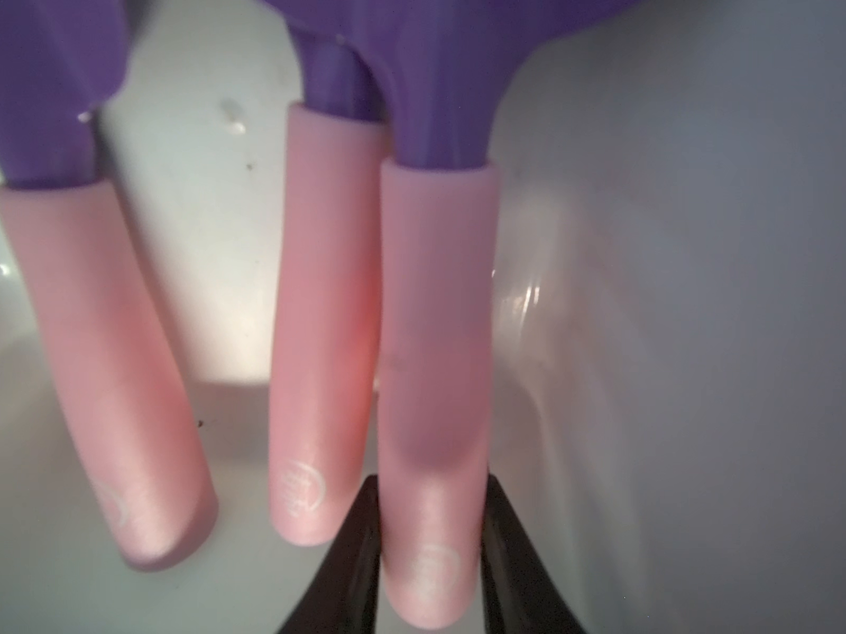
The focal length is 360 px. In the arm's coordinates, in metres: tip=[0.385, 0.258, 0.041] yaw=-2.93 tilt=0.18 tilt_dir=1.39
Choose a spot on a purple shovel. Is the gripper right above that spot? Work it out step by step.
Purple shovel: at (36, 56)
Where the gripper would land: (421, 503)
Gap right in the image ≈ -0.062 m
Gap up in the image ≈ 0.093 m
Image right, in the arm's axes = (cos(yaw), sin(yaw)) = (cos(-2.93), sin(-2.93)) = (-0.978, -0.210)
Image up, in the arm's axes = (-sin(yaw), cos(yaw)) = (0.210, -0.978)
Move = gap right × image right + gap up × image up = -0.062 × (-0.978, -0.210) + 0.093 × (0.210, -0.978) = (0.080, -0.078) m
Target = tip + move = (0.385, 0.258) + (0.080, -0.078) = (0.465, 0.180) m
Length of the move = √(0.080² + (-0.078)²) = 0.112 m
Lined up (within 0.02 m)? 0.112 ≥ 0.02, so no
